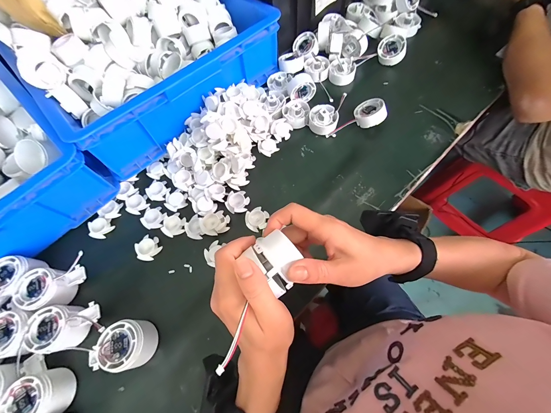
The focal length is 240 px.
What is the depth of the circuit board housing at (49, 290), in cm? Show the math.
Endpoints: (14, 293), (85, 280)
True span ≈ 11.0 cm
Apparent span = √((85 − 14)² + (293 − 280)²) = 72 px
Distance = focal length × true span ÷ apparent span = 240 × 11.0 ÷ 72 = 36.7 cm
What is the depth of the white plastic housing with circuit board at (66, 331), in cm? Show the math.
Endpoints: (27, 324), (100, 317)
True span ≈ 10.3 cm
Apparent span = √((100 − 27)² + (324 − 317)²) = 73 px
Distance = focal length × true span ÷ apparent span = 240 × 10.3 ÷ 73 = 33.9 cm
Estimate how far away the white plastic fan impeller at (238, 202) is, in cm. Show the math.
Endpoints: (224, 202), (249, 202)
True span ≈ 4.3 cm
Apparent span = 249 − 224 = 25 px
Distance = focal length × true span ÷ apparent span = 240 × 4.3 ÷ 25 = 41.3 cm
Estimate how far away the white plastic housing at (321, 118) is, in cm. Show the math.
Endpoints: (323, 104), (323, 135)
True span ≈ 6.1 cm
Apparent span = 135 − 104 = 31 px
Distance = focal length × true span ÷ apparent span = 240 × 6.1 ÷ 31 = 47.2 cm
